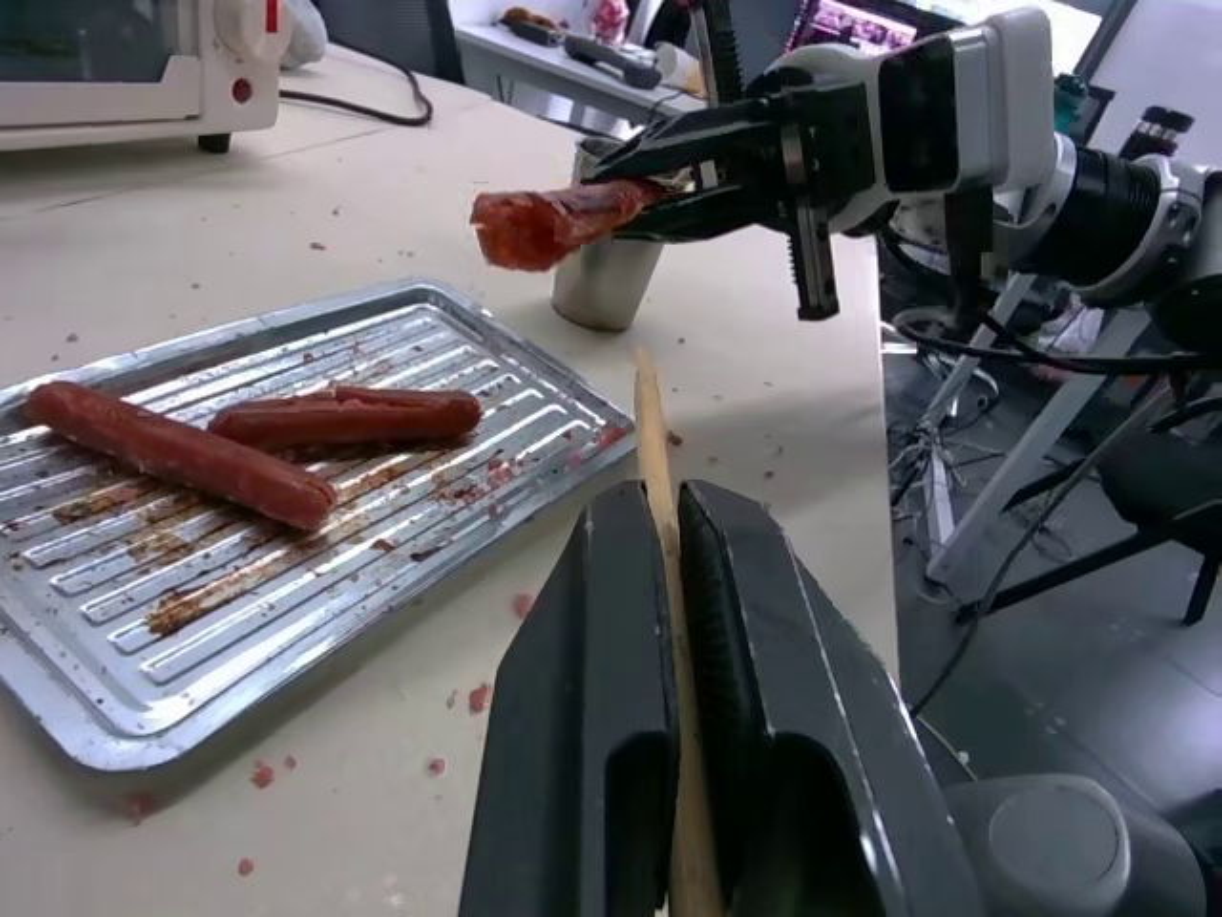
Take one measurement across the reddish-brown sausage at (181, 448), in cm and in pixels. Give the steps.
True size: about 1.7 cm
Edge pixels: (170, 480), (190, 426)
Size in the image = sqrt((190 - 170)^2 + (480 - 426)^2) = 58 px
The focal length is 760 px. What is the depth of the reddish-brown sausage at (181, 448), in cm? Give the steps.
Distance from the camera = focal length * true size / size in the image = 760 * 1.7 / 58 = 22.3 cm
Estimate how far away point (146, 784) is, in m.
0.158
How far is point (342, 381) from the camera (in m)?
0.295
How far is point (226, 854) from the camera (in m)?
0.154
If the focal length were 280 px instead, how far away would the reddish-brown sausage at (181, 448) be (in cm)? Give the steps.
Distance from the camera = focal length * true size / size in the image = 280 * 1.7 / 58 = 8.2 cm
